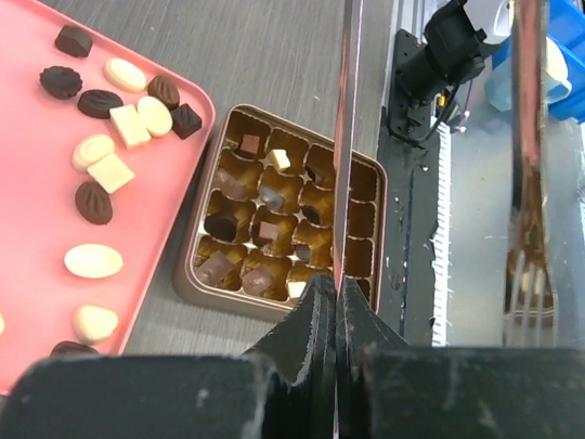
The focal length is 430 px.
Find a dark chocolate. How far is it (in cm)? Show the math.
Location: (62, 82)
Opposite edges: (61, 66), (61, 99)
Size in the image = 99 − 66 = 33 px
True size ≈ 2.8 cm
Distance = focal length × true size / size in the image = 430 × 2.8 / 33 = 36.5 cm
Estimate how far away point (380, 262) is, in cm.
43.5
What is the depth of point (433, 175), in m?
0.60
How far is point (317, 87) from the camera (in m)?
0.54
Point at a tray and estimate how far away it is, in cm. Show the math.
Location: (304, 185)
Opposite edges: (241, 312), (293, 124)
Size in the image = √((293 − 241)² + (312 − 124)²) = 195 px
True size ≈ 19.0 cm
Distance = focal length × true size / size in the image = 430 × 19.0 / 195 = 41.9 cm
